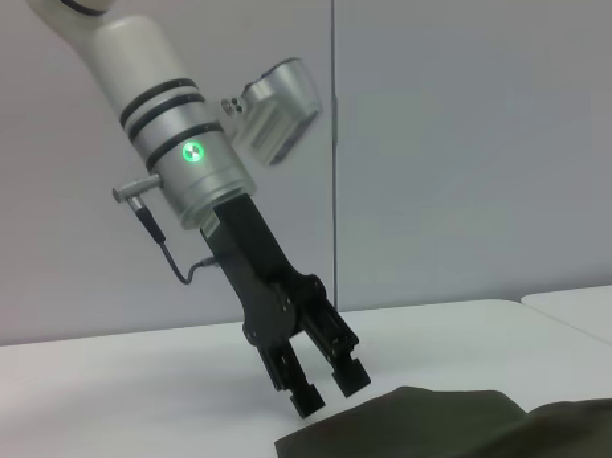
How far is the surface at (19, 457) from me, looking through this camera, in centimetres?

53.2 centimetres

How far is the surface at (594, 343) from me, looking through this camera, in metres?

0.731 metres

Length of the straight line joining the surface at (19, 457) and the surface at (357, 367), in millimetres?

230 millimetres

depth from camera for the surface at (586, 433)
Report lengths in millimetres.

511 millimetres

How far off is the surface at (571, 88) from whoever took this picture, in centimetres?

88.6 centimetres

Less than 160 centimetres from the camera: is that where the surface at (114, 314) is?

Yes

